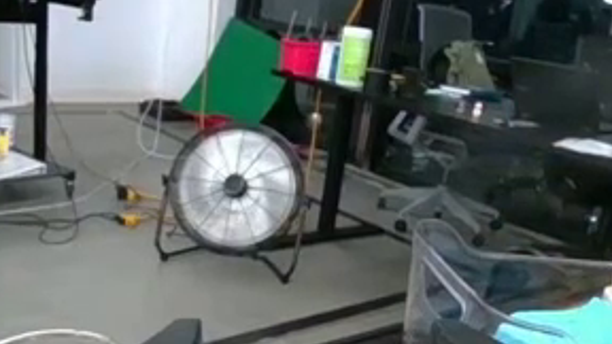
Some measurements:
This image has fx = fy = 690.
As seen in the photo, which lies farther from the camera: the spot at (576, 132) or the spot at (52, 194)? spot at (52, 194)
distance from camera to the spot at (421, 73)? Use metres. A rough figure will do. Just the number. 2.7
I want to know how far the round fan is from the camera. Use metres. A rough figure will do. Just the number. 2.4
